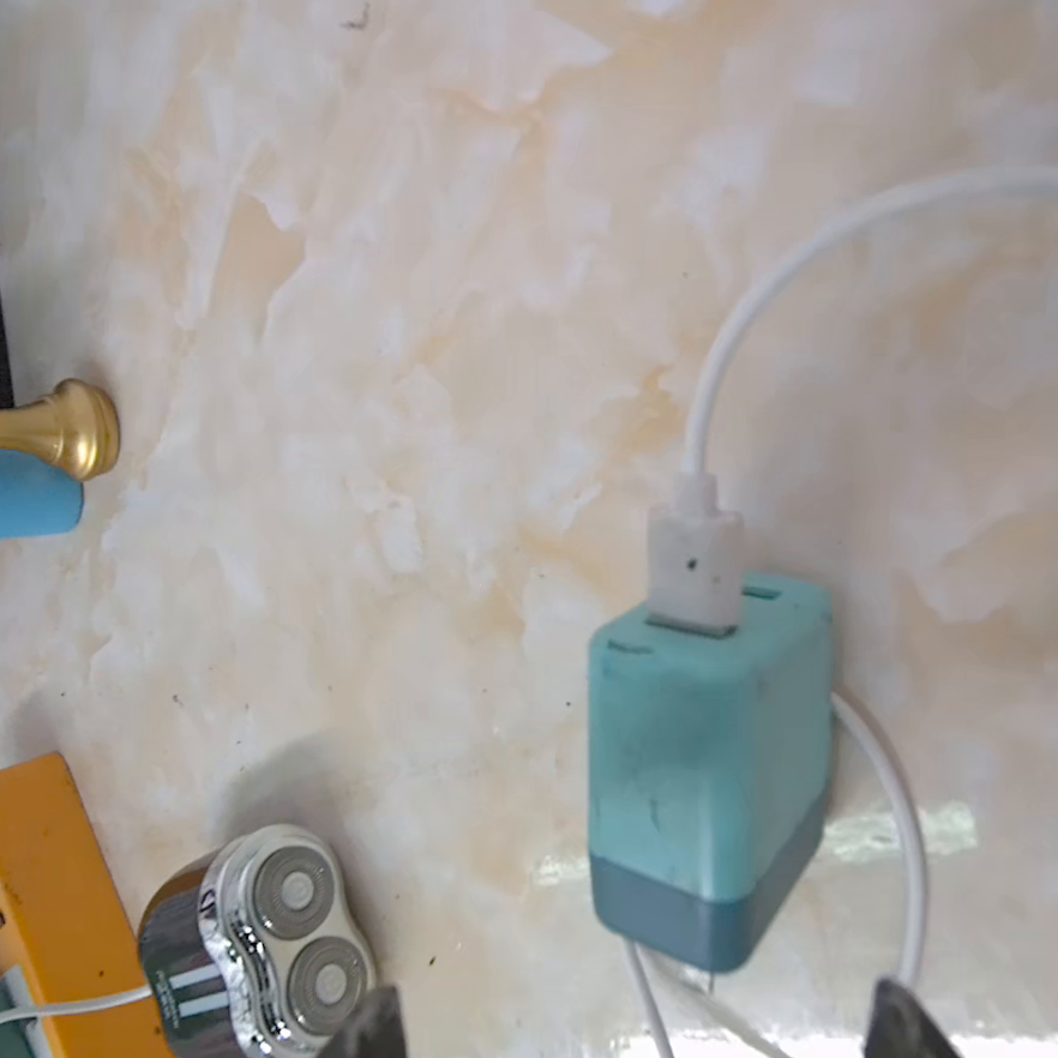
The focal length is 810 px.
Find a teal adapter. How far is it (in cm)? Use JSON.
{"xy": [711, 722], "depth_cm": 10.5}
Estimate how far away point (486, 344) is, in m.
0.171
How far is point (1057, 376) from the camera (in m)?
0.117
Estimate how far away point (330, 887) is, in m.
0.210
